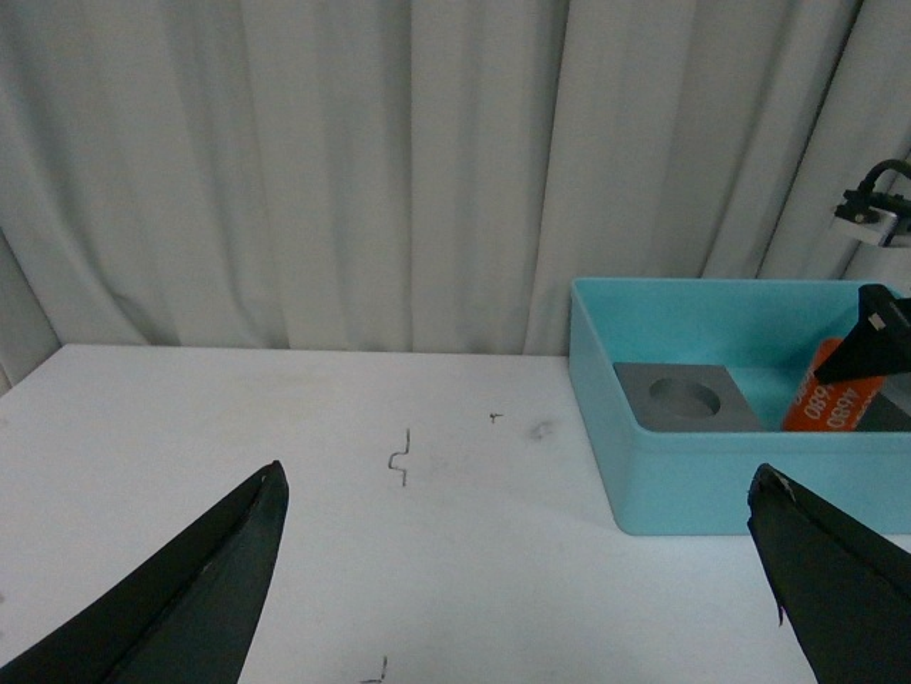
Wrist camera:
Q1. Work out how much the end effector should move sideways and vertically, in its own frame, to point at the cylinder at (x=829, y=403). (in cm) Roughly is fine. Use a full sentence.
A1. Aligning the claw with the cylinder at (x=829, y=403) in the gripper's frame takes 28 centimetres to the right and 18 centimetres down.

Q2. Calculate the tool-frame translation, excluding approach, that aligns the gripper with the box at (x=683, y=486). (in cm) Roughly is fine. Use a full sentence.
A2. In the tool frame, pointing the fingers straight at the box at (x=683, y=486) calls for a shift of 15 centimetres to the right and 20 centimetres down.

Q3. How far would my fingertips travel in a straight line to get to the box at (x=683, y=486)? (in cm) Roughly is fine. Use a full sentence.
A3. Right now, the box at (x=683, y=486) is 32 centimetres from the gripper tips.

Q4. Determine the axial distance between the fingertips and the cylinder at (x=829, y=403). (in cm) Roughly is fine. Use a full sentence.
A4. The cylinder at (x=829, y=403) lies ahead of the gripper tips, along the gripper axis, by 27 centimetres.

